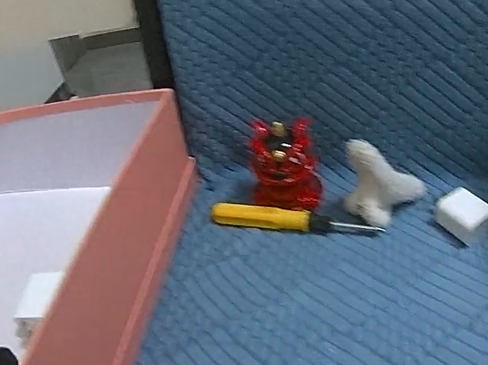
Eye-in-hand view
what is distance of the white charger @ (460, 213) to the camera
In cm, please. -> It's about 39.6 centimetres away.
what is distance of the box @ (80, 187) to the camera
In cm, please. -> It's about 53.9 centimetres away.
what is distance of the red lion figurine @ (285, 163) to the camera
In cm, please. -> It's about 41.9 centimetres away.
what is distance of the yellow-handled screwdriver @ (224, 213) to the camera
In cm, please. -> It's about 45.7 centimetres away.
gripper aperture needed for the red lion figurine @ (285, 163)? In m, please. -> About 0.061 metres across.
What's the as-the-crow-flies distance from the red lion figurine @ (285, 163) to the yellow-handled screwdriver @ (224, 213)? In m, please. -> Estimated: 0.079 metres.
